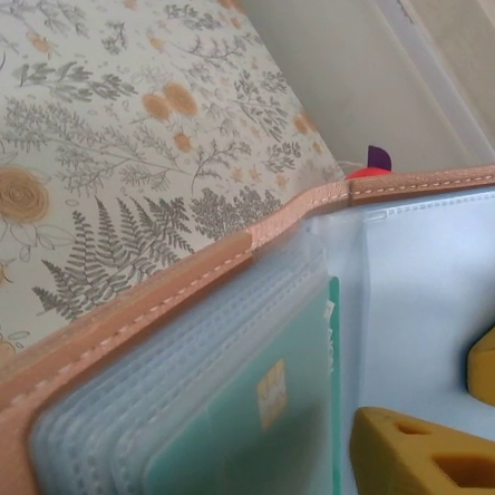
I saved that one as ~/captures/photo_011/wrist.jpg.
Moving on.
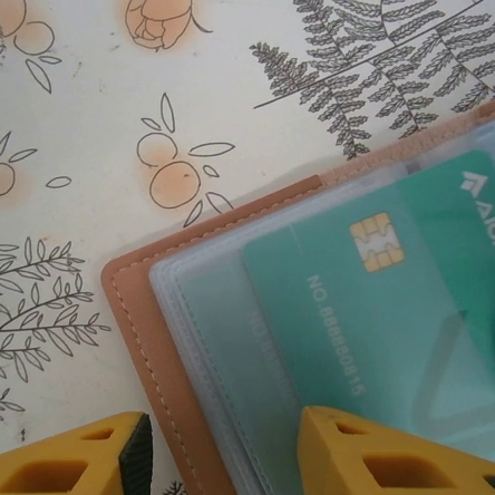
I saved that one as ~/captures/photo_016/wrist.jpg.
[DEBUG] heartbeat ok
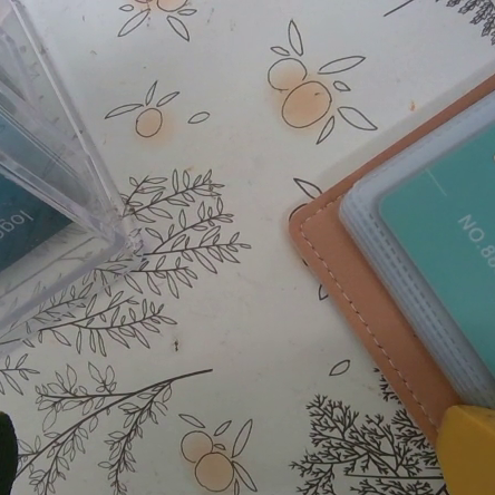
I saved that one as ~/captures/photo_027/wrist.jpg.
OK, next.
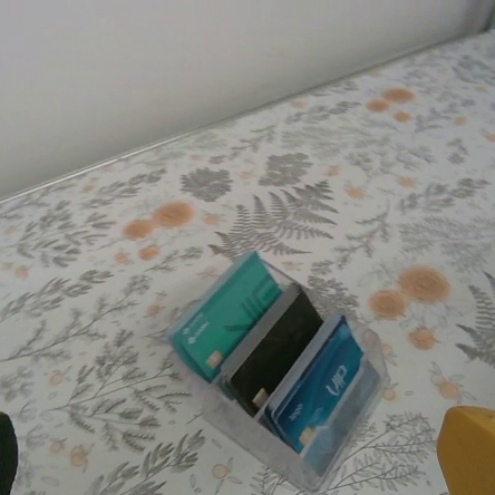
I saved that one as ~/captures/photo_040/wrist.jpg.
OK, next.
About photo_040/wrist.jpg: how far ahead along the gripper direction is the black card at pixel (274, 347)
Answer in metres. roughly 0.170 m
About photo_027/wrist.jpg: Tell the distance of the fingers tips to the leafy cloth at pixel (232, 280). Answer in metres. roughly 0.037 m
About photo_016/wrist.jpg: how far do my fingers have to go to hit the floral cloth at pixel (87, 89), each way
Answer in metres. 0.035 m to the left, 0.065 m up, 0.048 m forward
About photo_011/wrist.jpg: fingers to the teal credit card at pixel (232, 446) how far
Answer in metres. roughly 0.028 m
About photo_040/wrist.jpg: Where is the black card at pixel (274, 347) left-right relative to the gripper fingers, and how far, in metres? 0.035 m to the right
